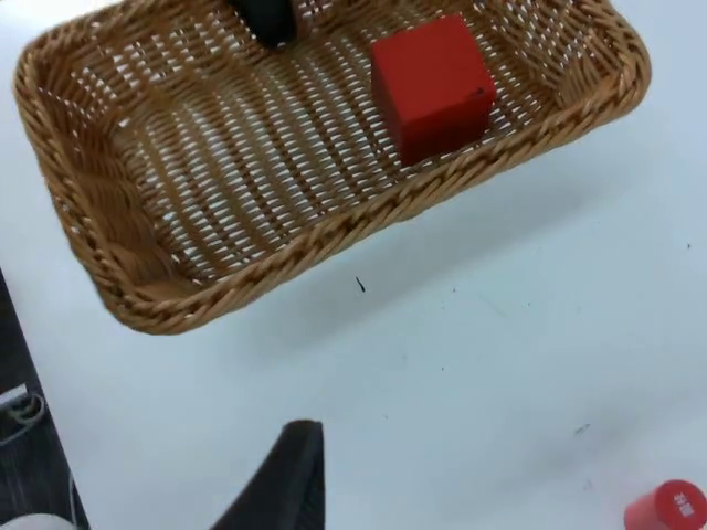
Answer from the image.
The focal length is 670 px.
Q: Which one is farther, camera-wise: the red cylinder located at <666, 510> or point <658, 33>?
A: Point <658, 33> is more distant.
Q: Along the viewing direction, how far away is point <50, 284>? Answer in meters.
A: Approximately 0.530 meters.
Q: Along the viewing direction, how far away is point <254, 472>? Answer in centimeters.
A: Roughly 45.2 centimeters from the viewpoint.
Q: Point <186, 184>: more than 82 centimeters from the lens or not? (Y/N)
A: N
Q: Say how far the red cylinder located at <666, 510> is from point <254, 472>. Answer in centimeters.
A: They're about 25.1 centimeters apart.
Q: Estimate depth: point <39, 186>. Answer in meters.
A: Estimated at 0.578 meters.
